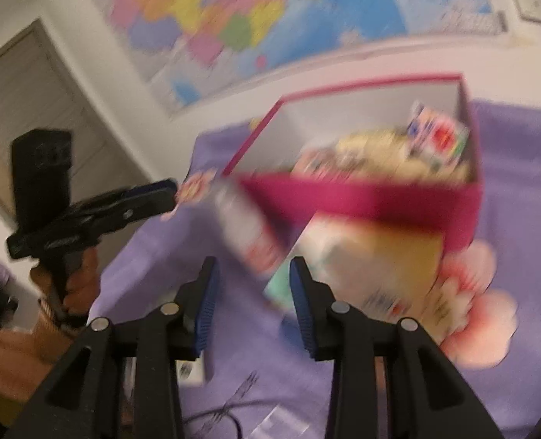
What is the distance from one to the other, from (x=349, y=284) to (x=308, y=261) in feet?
0.14

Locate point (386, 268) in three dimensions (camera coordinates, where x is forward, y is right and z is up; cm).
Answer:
(15.6, 8.5, -3.6)

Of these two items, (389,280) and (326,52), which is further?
(326,52)

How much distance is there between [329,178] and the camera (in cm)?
19.3

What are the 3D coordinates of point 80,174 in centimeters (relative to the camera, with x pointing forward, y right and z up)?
(108.7, -115.4, 25.9)

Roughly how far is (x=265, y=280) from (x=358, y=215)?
13.0cm

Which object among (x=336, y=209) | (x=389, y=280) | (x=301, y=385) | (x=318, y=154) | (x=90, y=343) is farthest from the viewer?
(x=318, y=154)

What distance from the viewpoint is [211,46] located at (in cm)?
39.3

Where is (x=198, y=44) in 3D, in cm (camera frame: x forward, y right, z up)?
(40.5, -15.6, 38.9)

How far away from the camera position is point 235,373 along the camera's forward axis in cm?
20.4

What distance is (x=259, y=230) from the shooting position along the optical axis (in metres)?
0.24

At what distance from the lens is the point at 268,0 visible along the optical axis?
25.5cm

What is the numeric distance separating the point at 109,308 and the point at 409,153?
0.55 meters

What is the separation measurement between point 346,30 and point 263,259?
0.33 m

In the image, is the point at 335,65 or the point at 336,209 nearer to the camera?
the point at 336,209

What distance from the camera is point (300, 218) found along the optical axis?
28.8cm

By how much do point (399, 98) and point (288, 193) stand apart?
7.77 inches

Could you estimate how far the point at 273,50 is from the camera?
341mm

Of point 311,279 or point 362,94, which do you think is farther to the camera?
point 362,94

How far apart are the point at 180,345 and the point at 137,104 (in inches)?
42.52

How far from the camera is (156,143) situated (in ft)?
3.42

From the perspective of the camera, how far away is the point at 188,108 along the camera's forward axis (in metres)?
0.65

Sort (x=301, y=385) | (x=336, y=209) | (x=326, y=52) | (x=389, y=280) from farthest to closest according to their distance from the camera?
(x=326, y=52), (x=336, y=209), (x=301, y=385), (x=389, y=280)
